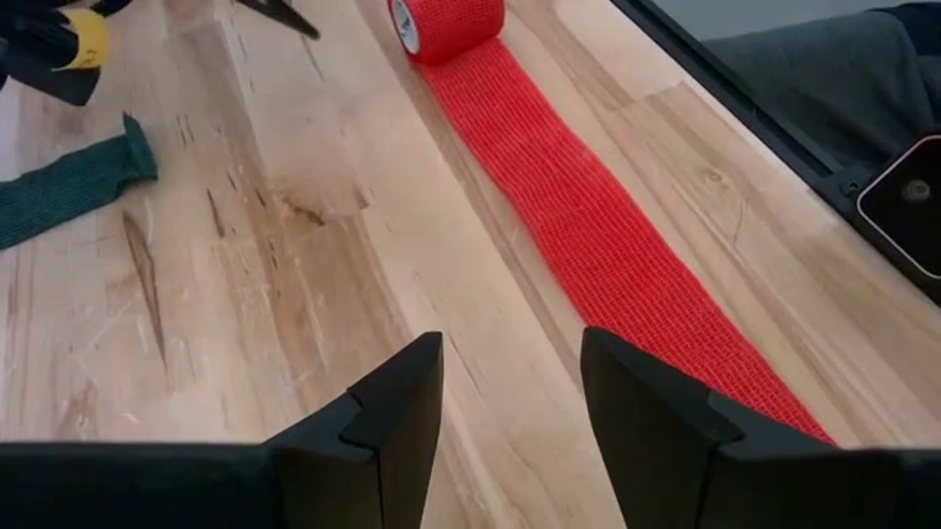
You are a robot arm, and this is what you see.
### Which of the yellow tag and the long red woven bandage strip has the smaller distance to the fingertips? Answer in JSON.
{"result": "long red woven bandage strip"}

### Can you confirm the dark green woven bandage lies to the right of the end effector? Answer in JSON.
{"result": false}

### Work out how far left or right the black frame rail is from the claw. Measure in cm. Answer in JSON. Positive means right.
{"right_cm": 12.9}

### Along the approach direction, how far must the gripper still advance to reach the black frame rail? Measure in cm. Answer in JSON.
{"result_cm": 17.3}

